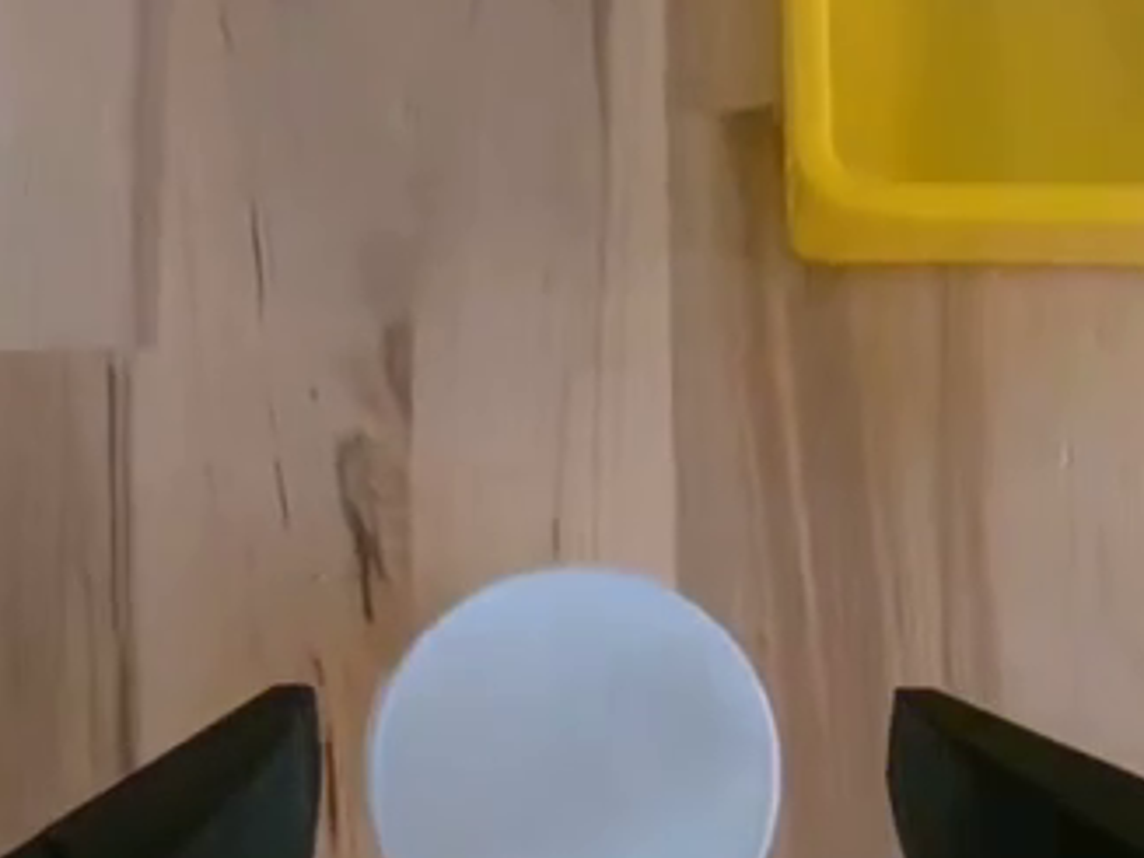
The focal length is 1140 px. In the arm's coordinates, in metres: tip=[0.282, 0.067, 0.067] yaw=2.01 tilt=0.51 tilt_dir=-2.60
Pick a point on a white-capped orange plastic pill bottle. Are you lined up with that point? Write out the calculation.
White-capped orange plastic pill bottle: pixel (578, 775)
Spot straight below the gripper: (620, 725)
Error right in the picture ≈ -0.005 m
Error up in the picture ≈ -0.005 m
Picture right, in the arm's axes = (cos(yaw), sin(yaw)) = (cos(2.01), sin(2.01)) = (-0.425, 0.905)
Picture up, in the arm's axes = (-sin(yaw), cos(yaw)) = (-0.905, -0.425)
Move = error right × picture right + error up × picture up = -0.005 × (-0.425, 0.905) + (-0.005) × (-0.905, -0.425) = (0.007, -0.002) m
Goal = tip + move = (0.282, 0.067) + (0.007, -0.002) = (0.289, 0.065) m
Distance to move = √(0.007² + (-0.002)²) = 0.007 m
Lined up (within 0.02 m)? 0.007 < 0.02, so yes
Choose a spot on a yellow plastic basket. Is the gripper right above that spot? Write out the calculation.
Yellow plastic basket: pixel (1054, 215)
Spot straight below the gripper: (620, 725)
Error right in the picture ≈ 0.054 m
Error up in the picture ≈ 0.062 m
Picture right, in the arm's axes = (cos(yaw), sin(yaw)) = (cos(2.01), sin(2.01)) = (-0.425, 0.905)
Picture up, in the arm's axes = (-sin(yaw), cos(yaw)) = (-0.905, -0.425)
Move = error right × picture right + error up × picture up = 0.054 × (-0.425, 0.905) + 0.062 × (-0.905, -0.425) = (-0.079, 0.023) m
Goal = tip + move = (0.282, 0.067) + (-0.079, 0.023) = (0.203, 0.090) m
Distance to move = √((-0.079)² + 0.023²) = 0.082 m
Lined up (within 0.02 m)? 0.082 ≥ 0.02, so no
